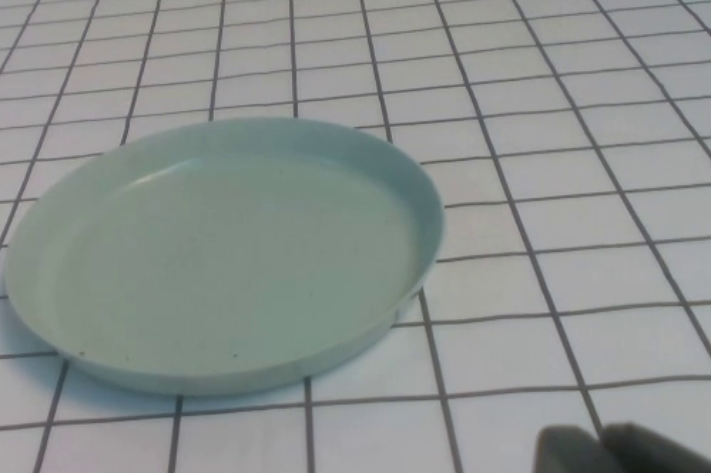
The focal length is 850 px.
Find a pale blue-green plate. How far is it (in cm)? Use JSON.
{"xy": [227, 257], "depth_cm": 38.0}
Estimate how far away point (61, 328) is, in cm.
35.0
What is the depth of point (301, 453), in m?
0.295
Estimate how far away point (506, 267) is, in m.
0.364
